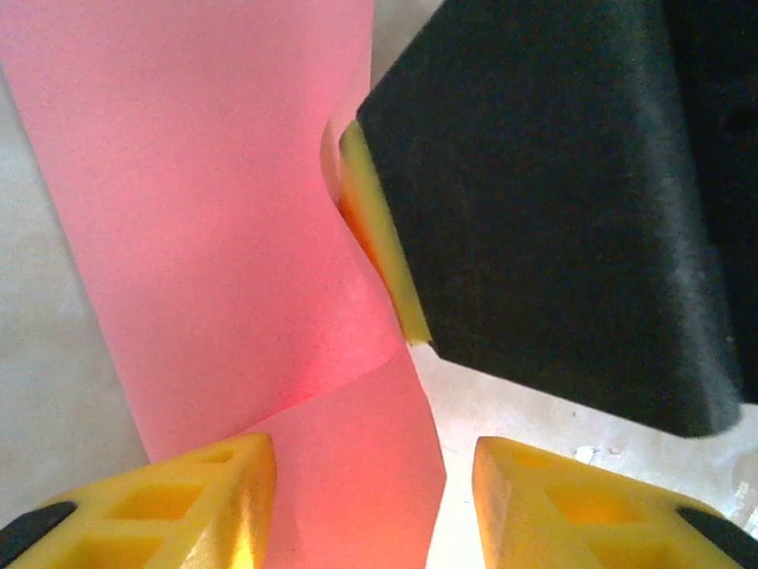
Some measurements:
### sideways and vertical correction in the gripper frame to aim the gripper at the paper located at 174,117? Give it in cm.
left by 4.7; up by 6.0

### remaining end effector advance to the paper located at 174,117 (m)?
0.044

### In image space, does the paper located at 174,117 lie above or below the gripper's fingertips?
above

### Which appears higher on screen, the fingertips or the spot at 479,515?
the fingertips

